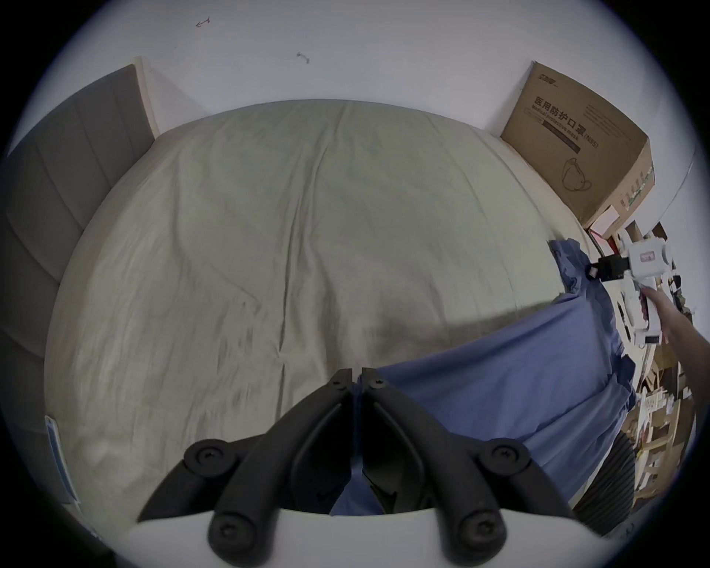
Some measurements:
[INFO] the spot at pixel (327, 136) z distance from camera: 0.35 metres
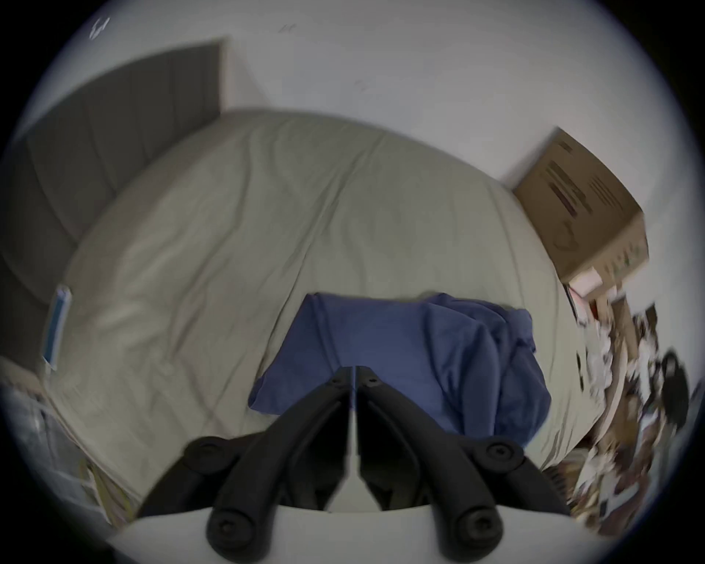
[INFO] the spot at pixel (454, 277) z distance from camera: 0.34 metres
